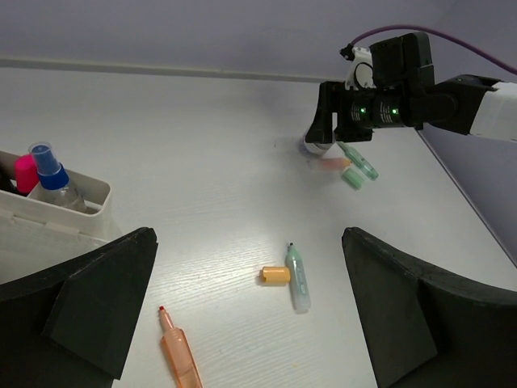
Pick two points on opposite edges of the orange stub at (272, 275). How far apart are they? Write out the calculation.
Real size: about 4.5 cm
Edge pixels: (260, 275), (290, 276)
Size in pixels = sqrt((290 - 260)^2 + (276 - 275)^2) = 30 px
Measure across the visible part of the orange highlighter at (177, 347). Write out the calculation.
Real size: about 3.0 cm
Edge pixels: (163, 353), (188, 344)
Size in pixels = sqrt((188 - 163)^2 + (353 - 344)^2) = 27 px
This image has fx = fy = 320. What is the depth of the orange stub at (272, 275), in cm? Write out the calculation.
Distance from the camera = focal length * real size / size in pixels = 320 * 4.5 / 30 = 48.0 cm
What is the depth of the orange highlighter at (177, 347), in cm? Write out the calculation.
Distance from the camera = focal length * real size / size in pixels = 320 * 3.0 / 27 = 35.6 cm
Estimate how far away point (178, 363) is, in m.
0.353
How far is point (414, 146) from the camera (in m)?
0.788
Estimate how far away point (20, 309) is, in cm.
6.7
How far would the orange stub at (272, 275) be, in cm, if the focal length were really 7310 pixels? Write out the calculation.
Distance from the camera = focal length * real size / size in pixels = 7310 * 4.5 / 30 = 1096.5 cm
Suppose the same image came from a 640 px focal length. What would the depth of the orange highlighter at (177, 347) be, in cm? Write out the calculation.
Distance from the camera = focal length * real size / size in pixels = 640 * 3.0 / 27 = 71.1 cm
